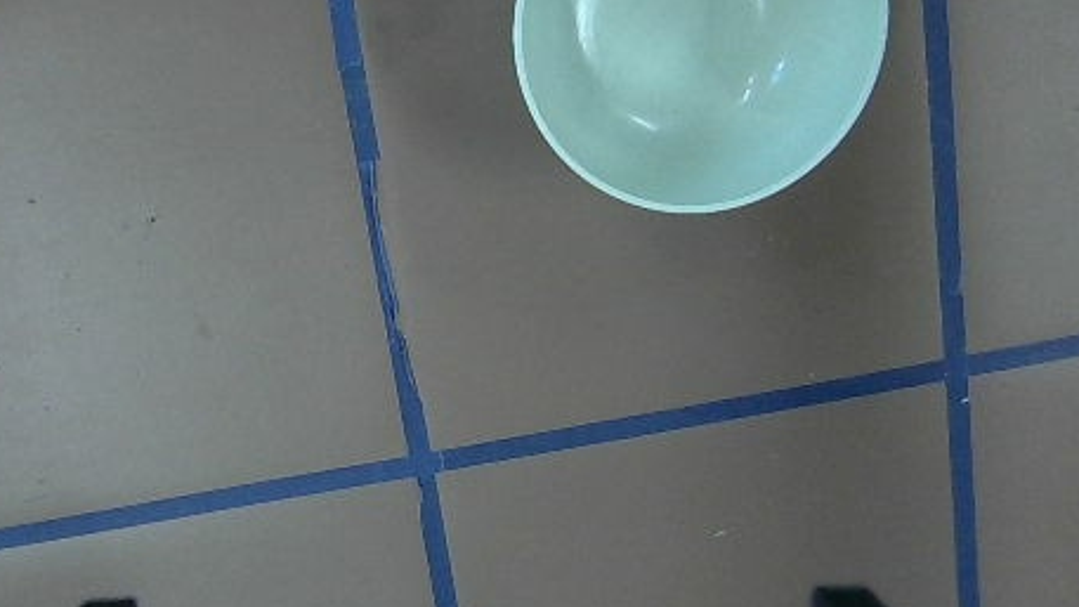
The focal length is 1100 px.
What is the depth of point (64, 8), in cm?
44.0
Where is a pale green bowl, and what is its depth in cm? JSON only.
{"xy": [700, 10], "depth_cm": 44.3}
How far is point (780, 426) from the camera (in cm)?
48.9
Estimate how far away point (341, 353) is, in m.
0.476
